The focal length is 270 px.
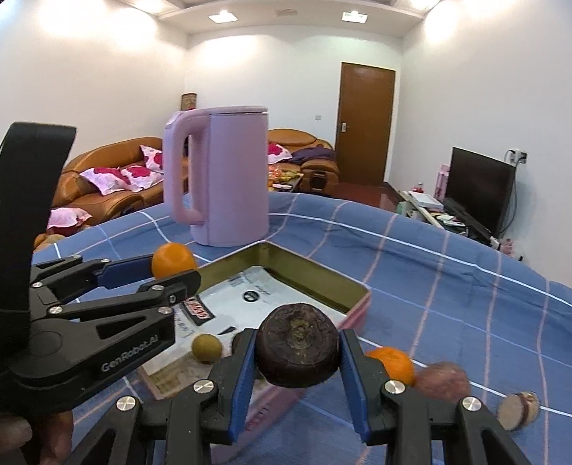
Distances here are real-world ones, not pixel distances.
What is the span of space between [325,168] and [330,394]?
317.3cm

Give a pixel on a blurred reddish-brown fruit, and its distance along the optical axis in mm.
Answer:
[443, 379], 138 mm

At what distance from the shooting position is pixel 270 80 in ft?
12.24

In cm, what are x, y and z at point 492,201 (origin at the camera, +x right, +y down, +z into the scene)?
(120.5, -22.8, 120.4)

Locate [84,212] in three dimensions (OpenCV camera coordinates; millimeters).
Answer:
(-1290, -180, 1335)

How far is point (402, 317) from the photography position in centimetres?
26.2

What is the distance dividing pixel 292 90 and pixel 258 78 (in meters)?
0.59

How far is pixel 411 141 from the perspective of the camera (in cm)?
307.6

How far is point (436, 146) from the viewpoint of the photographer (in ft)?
7.66

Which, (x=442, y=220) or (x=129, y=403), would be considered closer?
(x=129, y=403)

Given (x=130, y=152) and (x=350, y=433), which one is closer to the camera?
(x=350, y=433)

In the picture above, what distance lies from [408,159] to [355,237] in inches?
132.18

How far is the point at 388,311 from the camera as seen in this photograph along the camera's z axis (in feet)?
0.89

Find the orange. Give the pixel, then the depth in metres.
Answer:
(173,259), 0.175 metres

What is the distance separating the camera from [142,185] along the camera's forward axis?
6.988 ft

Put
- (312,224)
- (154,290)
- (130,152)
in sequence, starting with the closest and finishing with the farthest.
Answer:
1. (154,290)
2. (312,224)
3. (130,152)

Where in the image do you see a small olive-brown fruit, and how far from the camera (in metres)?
(206, 348), 0.189 metres

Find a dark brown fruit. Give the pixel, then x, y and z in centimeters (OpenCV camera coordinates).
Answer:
[298, 343], at (0.5, 4.5, 10.1)

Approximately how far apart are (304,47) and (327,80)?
27.20 inches

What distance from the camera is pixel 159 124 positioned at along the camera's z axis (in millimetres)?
3455

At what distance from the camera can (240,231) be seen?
0.41 meters
